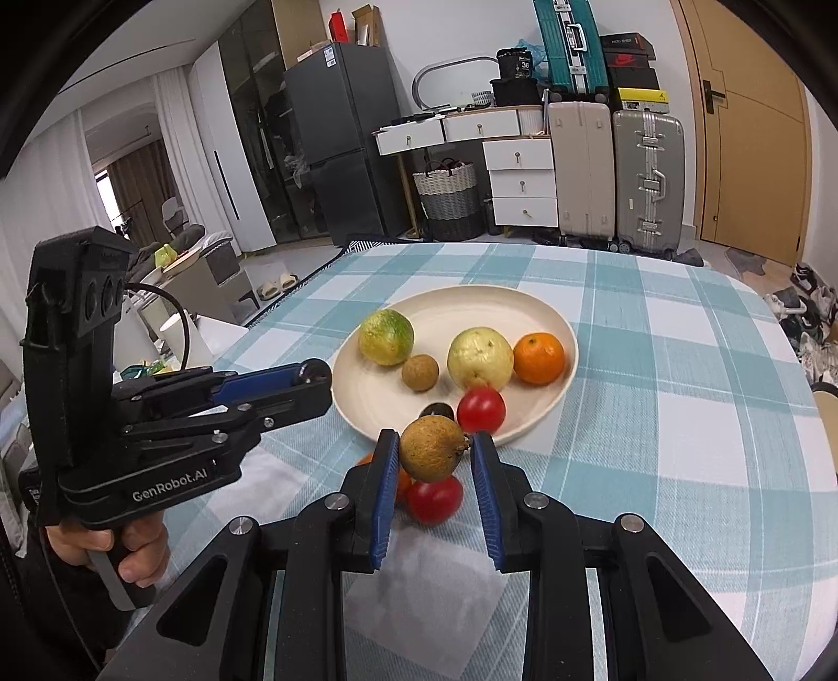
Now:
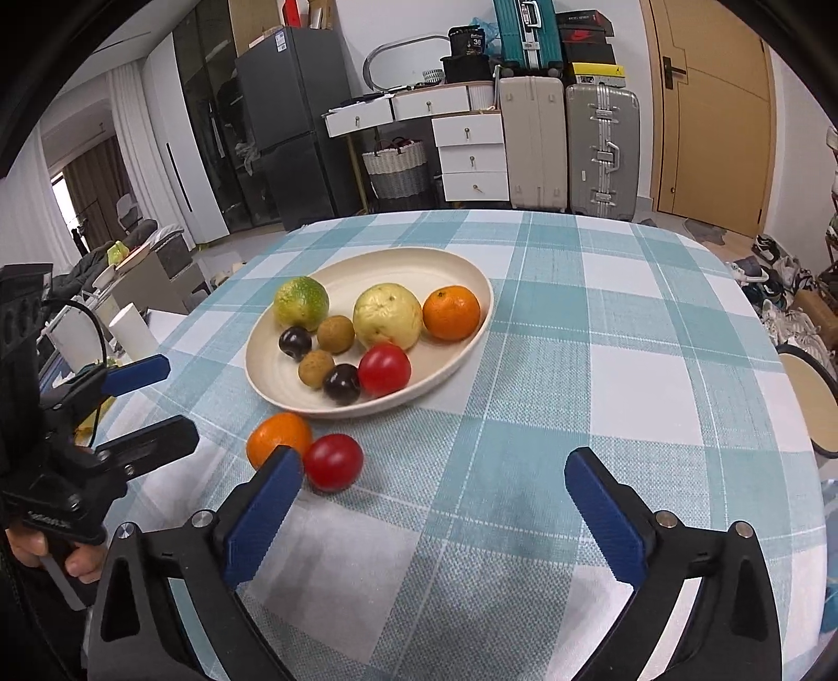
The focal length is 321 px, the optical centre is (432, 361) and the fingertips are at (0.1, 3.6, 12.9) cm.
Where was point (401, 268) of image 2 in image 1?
[481, 306]
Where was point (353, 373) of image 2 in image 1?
[448, 412]
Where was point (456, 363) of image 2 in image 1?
[548, 409]
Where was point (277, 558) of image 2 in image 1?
[368, 584]
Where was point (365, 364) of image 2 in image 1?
[465, 406]
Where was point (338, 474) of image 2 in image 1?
[439, 509]
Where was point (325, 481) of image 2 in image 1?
[426, 515]
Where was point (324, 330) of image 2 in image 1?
[410, 367]
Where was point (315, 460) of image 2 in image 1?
[418, 494]
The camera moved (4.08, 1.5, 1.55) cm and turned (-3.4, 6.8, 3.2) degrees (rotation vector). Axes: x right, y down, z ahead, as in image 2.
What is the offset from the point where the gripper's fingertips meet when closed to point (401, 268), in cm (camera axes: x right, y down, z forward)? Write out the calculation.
Match in image 1: (481, 306)
Lens distortion: small
Without the rotation = (481, 306) rotated by (3.4, -6.8, -3.2) degrees = (439, 285)
Disparity in x = 439 - 401 = 38 px
Pixels from centre = 439 - 432 = 7 px
Depth = (focal length · move right - pixels from centre · move ahead) / disparity = (321 · 4.08 - 7 · 1.55) / 38 = (1309.68 - 10.85) / 38 = 1298.83 / 38 = 34.2 cm
Right of the camera ≈ -3.5 cm
Down from the camera ≈ -10.1 cm
From the fingertips = (right, down, depth) - fingertips = (-3.5, -10.1, 34.2) - (0.1, 3.6, 12.9) = (-3.6, -13.7, 21.3) cm
Would the fingertips close on that exact spot? no
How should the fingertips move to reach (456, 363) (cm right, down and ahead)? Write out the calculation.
Match in image 1: (548, 409)
Lens distortion: too large to triangulate
Estimated depth ≈ 19.7 cm
Right of the camera = (x - centre x) · depth / focal length = (456 - 432) · 19.7 / 321 = 1.5 cm
Down from the camera = (y - centre y) · depth / focal length = (363 - 361) · 19.7 / 321 = 0.1 cm
From the fingertips = (right, down, depth) - fingertips = (1.5, 0.1, 19.7) - (0.1, 3.6, 12.9) = (1.4, -3.5, 6.8) cm
Would the fingertips close on that exact spot? no
